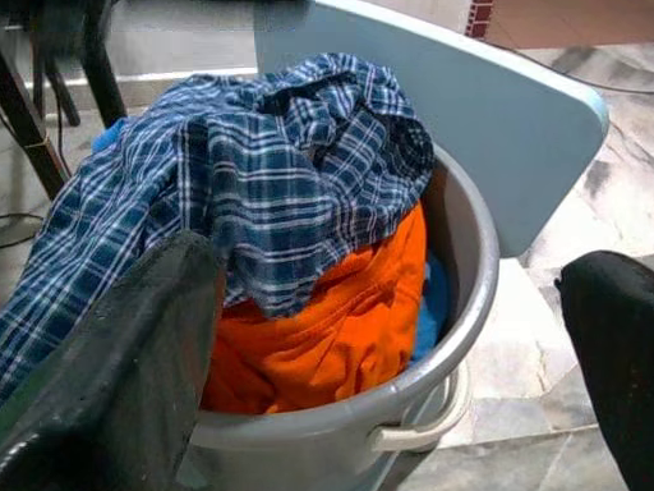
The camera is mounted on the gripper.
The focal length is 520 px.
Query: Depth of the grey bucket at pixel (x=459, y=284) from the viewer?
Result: 42.5 centimetres
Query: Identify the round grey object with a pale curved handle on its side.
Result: It is a bucket.
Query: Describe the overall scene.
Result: A grey bucket filled with clothes or fabric stands on a marbled floor, with blue plaid cloth draped over the rim and orange cloth beneath it. A pale blue-grey panel is behind the bucket, and dark gripper fingers reach in from both sides of the view.
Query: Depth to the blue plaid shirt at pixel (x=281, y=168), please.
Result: 31.0 centimetres
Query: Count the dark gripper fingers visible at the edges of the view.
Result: There are two dark gripper fingers.
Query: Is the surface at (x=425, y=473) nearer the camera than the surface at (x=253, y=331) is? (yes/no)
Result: no
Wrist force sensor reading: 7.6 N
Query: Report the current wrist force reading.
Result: The wrist force sensor reads 7.6 N.
